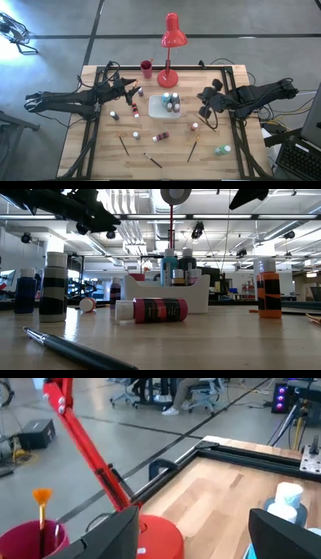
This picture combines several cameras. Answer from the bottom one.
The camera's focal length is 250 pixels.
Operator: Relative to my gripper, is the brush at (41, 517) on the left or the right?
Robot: left
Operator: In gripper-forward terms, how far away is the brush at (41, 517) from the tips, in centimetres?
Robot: 17
